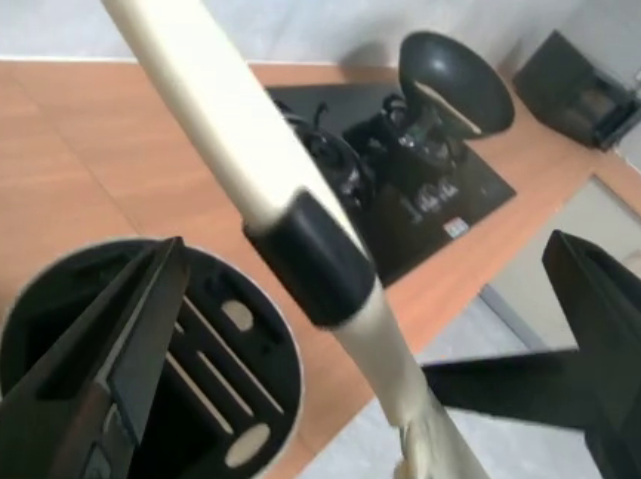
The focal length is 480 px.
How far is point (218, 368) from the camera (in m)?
0.24
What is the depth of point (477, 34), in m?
1.34
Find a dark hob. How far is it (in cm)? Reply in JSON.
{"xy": [415, 204], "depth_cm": 80.2}
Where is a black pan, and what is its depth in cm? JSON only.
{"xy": [447, 76], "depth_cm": 104.8}
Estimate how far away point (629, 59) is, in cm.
164.3
